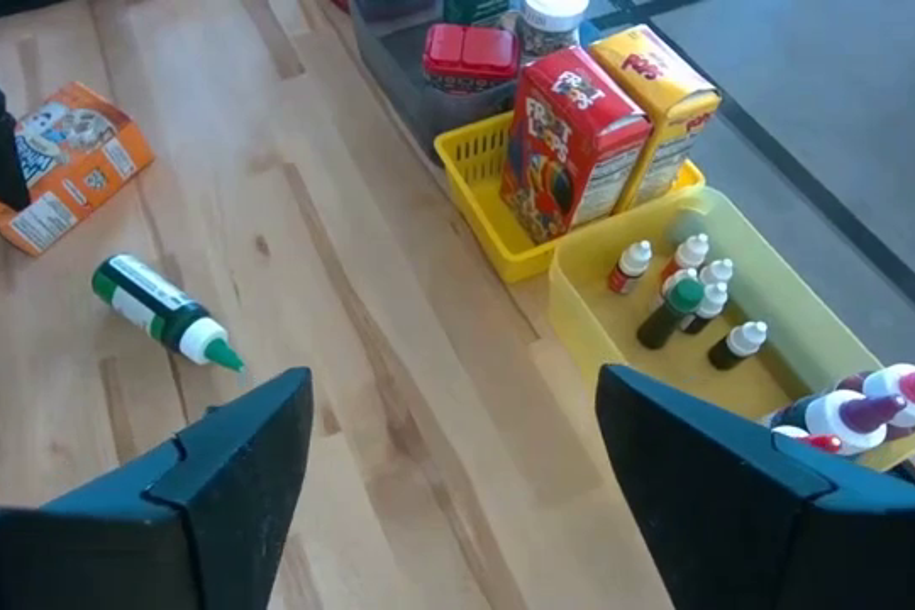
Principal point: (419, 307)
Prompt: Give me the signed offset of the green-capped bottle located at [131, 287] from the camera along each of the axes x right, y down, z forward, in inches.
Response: [-7.1, -0.4, 13.8]

